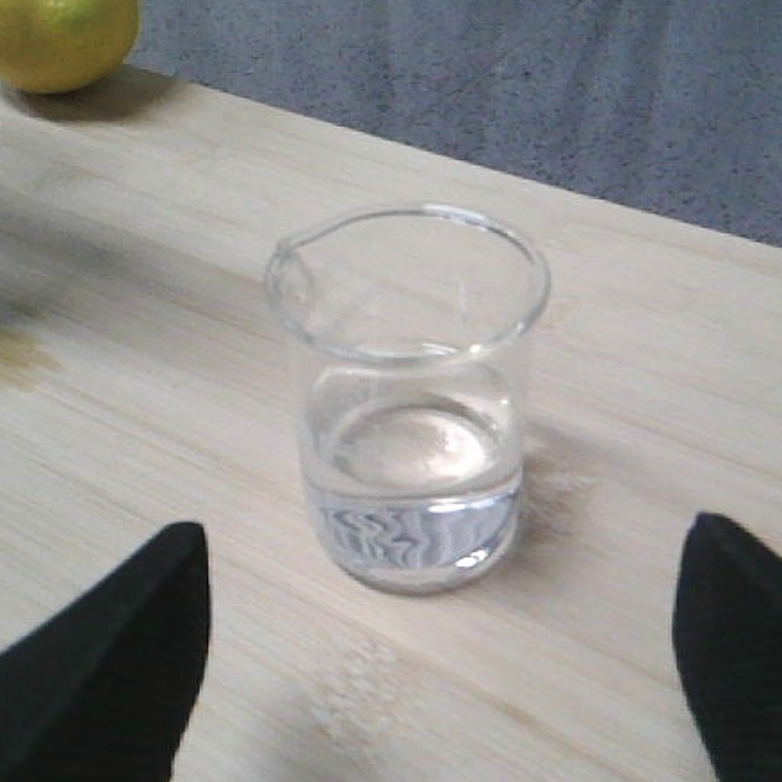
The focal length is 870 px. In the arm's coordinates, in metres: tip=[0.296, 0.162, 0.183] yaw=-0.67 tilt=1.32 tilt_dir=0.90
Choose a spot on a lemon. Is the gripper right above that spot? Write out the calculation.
Lemon: pixel (41, 6)
Where the gripper would land: (465, 756)
Gap right in the picture ≈ -0.137 m
Gap up in the picture ≈ 0.234 m
Picture right, in the arm's axes = (cos(yaw), sin(yaw)) = (cos(-0.67), sin(-0.67)) = (0.784, -0.621)
Picture up, in the arm's axes = (-sin(yaw), cos(yaw)) = (0.621, 0.784)
Move = gap right × picture right + gap up × picture up = -0.137 × (0.784, -0.621) + 0.234 × (0.621, 0.784) = (0.038, 0.269) m
New position = tip + move = (0.296, 0.162) + (0.038, 0.269) = (0.334, 0.431) m
Length of the move = √(0.038² + 0.269²) = 0.272 m
Lined up (within 0.02 m)? 0.272 ≥ 0.02, so no
